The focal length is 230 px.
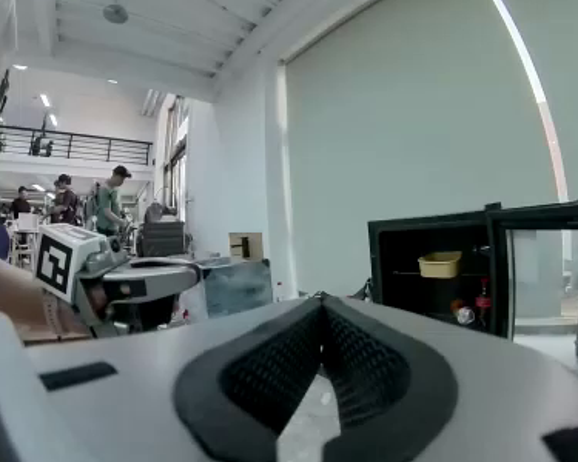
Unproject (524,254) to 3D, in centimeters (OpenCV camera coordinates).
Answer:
(45.9, 6.9, 32.7)

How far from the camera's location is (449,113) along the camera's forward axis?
929 millimetres

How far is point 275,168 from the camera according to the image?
1941 mm

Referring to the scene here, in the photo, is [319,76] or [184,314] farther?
[184,314]

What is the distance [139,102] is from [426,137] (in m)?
8.249

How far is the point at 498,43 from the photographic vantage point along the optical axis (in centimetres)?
63.0

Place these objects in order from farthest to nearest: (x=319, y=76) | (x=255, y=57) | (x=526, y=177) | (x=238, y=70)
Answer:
(x=238, y=70) > (x=255, y=57) > (x=319, y=76) > (x=526, y=177)

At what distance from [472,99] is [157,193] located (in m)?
7.133

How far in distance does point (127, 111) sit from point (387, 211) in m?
8.102

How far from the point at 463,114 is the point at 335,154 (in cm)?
89.3

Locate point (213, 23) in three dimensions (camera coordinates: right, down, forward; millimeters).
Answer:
(-828, -1962, 1721)

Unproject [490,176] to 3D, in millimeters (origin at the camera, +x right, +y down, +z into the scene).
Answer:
(948, -229, 829)

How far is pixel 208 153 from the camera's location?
9.348 feet

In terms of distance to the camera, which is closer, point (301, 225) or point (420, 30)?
point (420, 30)

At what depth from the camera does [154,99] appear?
5.847 meters

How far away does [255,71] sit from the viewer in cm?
196.7

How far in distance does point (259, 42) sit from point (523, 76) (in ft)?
7.215

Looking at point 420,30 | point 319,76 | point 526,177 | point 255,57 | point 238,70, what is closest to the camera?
point 526,177

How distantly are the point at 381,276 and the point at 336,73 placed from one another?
1.552 meters

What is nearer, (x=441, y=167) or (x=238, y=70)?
(x=441, y=167)

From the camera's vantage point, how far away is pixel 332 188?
1634mm

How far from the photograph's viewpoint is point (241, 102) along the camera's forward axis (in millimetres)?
2174

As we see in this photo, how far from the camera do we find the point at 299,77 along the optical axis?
1790 millimetres
